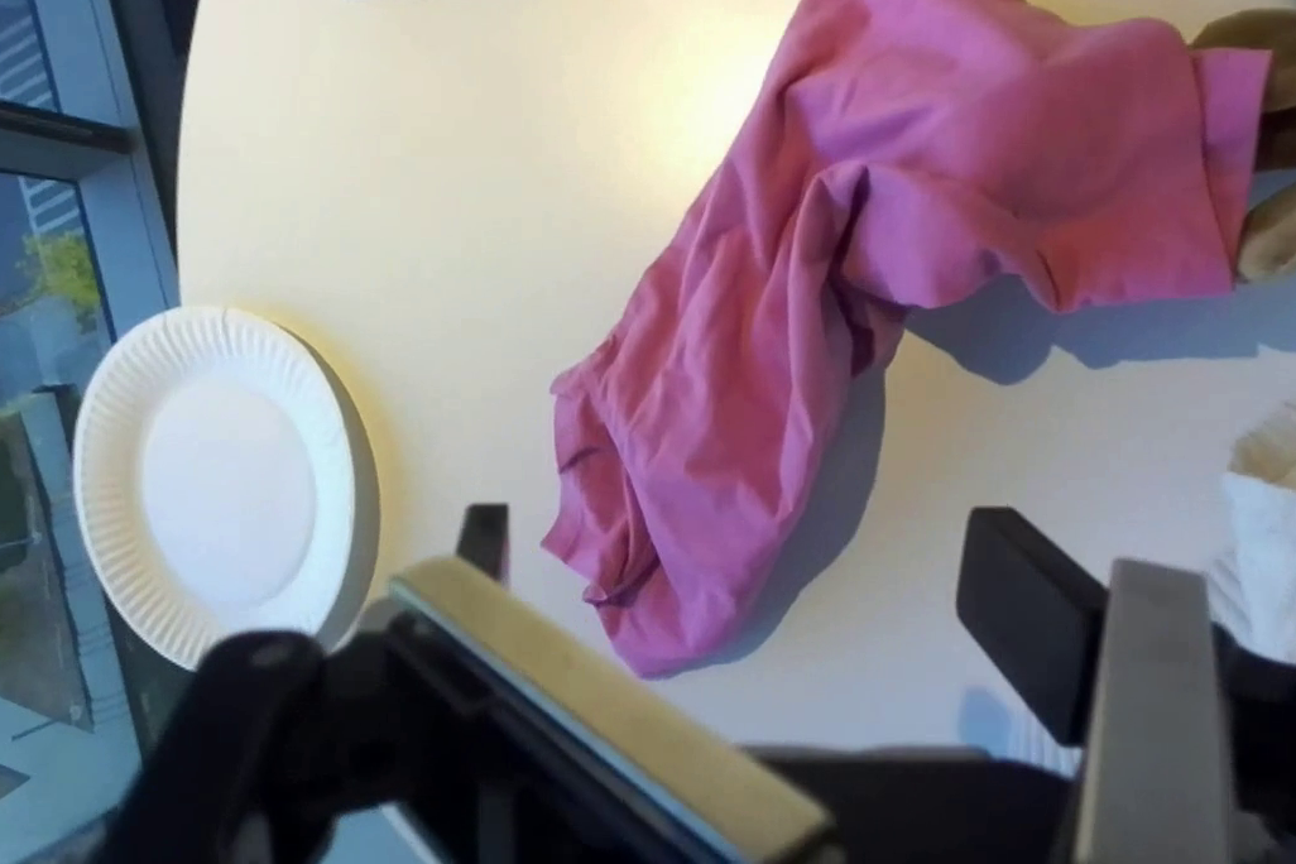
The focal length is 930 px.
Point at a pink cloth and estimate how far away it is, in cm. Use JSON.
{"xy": [980, 142], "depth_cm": 30.6}
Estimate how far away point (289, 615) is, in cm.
54.6
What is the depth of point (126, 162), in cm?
187.2
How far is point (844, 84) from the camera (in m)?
0.353
